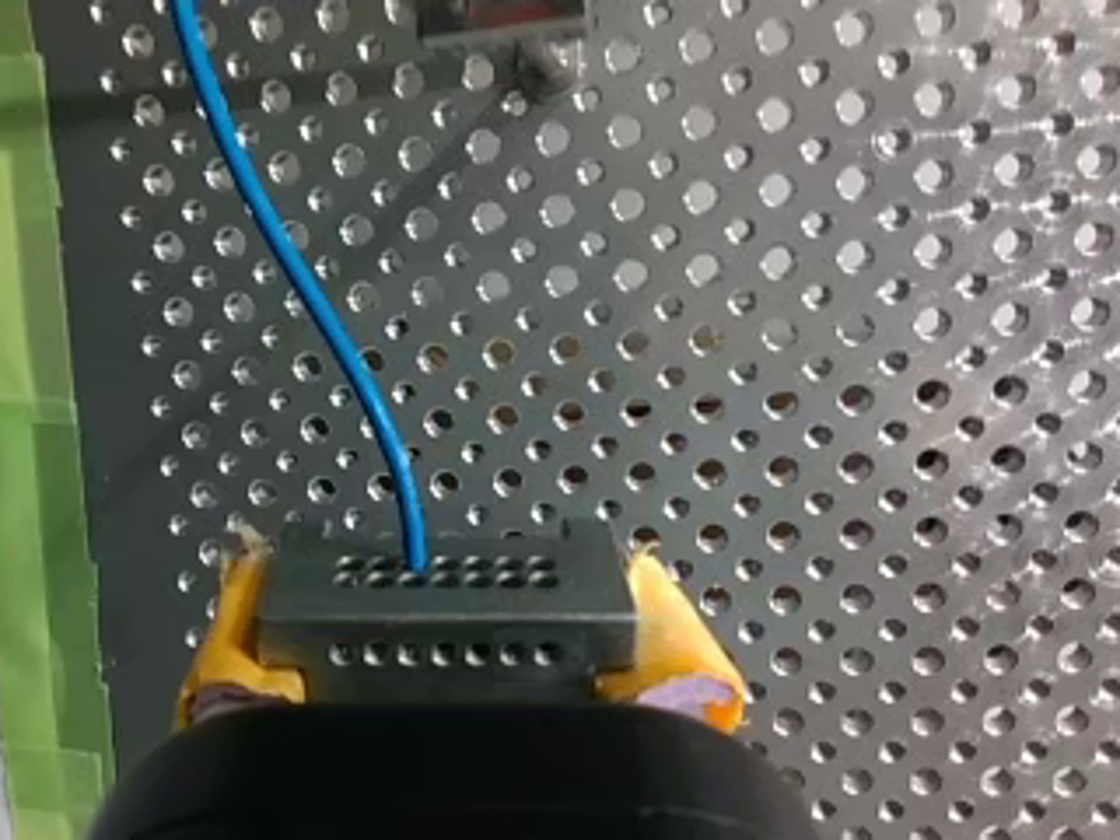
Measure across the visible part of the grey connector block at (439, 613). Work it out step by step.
True span ≈ 4.1 cm
Endpoints: (260, 615), (631, 611)
Apparent span = √((631 − 260)² + (615 − 611)²) = 371 px
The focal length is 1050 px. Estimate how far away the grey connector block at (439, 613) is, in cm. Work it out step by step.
Depth = focal length × true span ÷ apparent span = 1050 × 4.1 ÷ 371 = 11.6 cm
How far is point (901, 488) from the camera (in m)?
0.305
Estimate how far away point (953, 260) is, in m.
0.289
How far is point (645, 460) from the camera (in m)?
0.317
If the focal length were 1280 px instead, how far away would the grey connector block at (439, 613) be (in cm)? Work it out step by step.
Depth = focal length × true span ÷ apparent span = 1280 × 4.1 ÷ 371 = 14.1 cm
